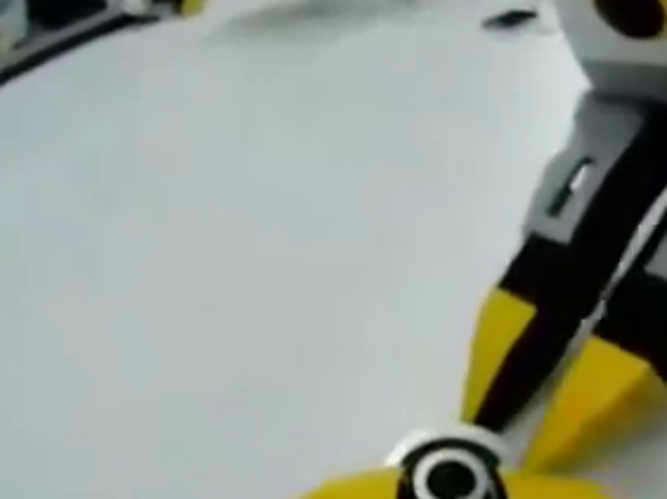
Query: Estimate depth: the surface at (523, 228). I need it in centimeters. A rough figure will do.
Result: 16 centimetres
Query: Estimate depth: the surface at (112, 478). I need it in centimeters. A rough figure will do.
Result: 15 centimetres
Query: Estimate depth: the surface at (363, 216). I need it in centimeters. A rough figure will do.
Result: 26 centimetres
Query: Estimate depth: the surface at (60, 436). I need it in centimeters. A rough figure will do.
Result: 17 centimetres
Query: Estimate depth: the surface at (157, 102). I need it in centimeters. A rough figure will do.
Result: 48 centimetres
